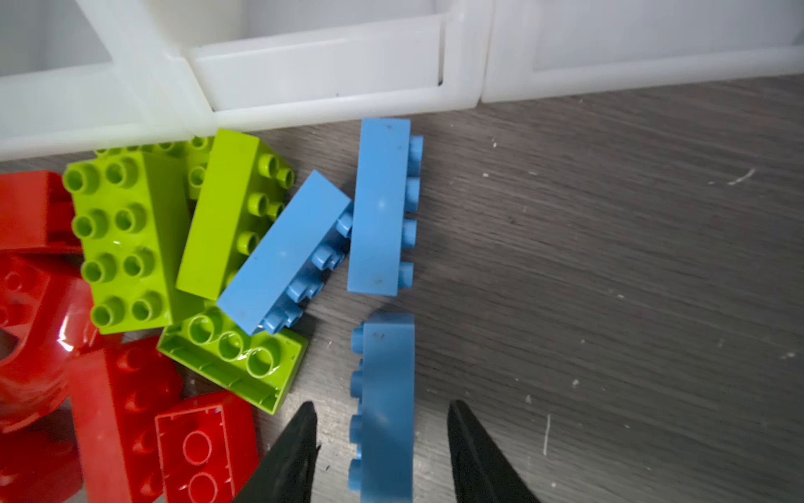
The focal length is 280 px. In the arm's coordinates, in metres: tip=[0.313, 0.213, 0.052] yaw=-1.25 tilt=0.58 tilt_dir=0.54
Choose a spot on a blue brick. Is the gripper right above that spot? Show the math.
Blue brick: pixel (385, 435)
Going straight down, the gripper lands at: (384, 405)
Offset right in the picture: about 0.000 m
Offset up in the picture: about -0.009 m
Picture right, in the arm's axes = (cos(yaw), sin(yaw)) = (cos(-1.25), sin(-1.25)) = (0.315, -0.949)
Picture up, in the arm's axes = (-sin(yaw), cos(yaw)) = (0.949, 0.315)
Move = offset right * picture right + offset up * picture up = 0.000 * (0.315, -0.949) + (-0.009) * (0.949, 0.315) = (-0.009, -0.003) m
Target = tip + move = (0.313, 0.213) + (-0.009, -0.003) = (0.304, 0.210) m
Distance to move = sqrt((-0.009)^2 + (-0.003)^2) = 0.009 m
Lined up (within 0.02 m)? 0.009 < 0.02, so yes
